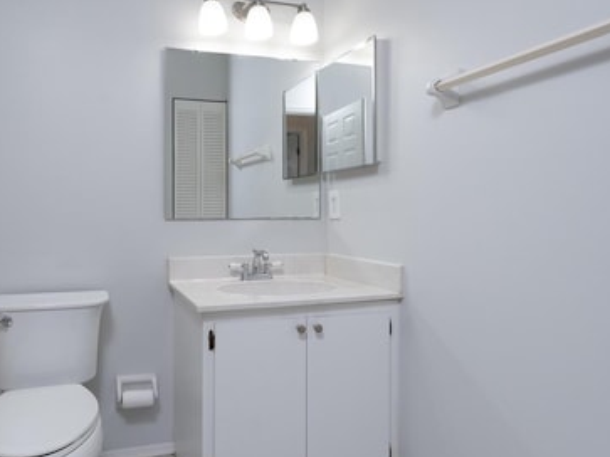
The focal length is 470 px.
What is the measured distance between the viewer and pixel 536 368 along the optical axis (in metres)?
1.29

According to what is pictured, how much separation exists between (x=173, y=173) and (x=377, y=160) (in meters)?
0.86

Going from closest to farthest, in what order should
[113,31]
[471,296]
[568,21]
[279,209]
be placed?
[568,21]
[471,296]
[113,31]
[279,209]

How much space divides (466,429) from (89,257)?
1.50 meters

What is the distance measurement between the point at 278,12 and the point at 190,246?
1180mm

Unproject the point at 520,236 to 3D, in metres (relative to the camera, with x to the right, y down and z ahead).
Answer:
(0.56, 0.02, 1.33)

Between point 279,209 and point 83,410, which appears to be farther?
point 279,209

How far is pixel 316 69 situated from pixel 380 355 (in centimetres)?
134

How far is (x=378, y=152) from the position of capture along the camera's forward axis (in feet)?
6.16

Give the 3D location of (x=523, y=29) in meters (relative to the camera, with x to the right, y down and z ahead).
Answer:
(0.56, -0.52, 1.31)

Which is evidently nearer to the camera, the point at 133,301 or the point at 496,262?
the point at 496,262

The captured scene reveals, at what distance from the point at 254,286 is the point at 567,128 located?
48.6 inches

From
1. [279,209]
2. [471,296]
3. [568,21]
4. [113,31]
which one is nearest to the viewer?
[568,21]

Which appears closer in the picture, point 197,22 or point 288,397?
point 288,397

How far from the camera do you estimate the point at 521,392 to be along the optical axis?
4.36ft

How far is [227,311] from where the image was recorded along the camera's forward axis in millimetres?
1506

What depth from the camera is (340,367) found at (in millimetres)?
1675

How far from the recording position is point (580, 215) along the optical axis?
1.18m

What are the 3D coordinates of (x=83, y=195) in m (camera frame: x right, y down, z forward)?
(-0.92, -0.14, 1.84)

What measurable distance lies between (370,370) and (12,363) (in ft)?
4.18

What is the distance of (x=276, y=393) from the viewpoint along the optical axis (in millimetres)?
1580

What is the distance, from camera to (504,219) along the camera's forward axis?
4.50 feet

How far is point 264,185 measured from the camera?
86.2 inches
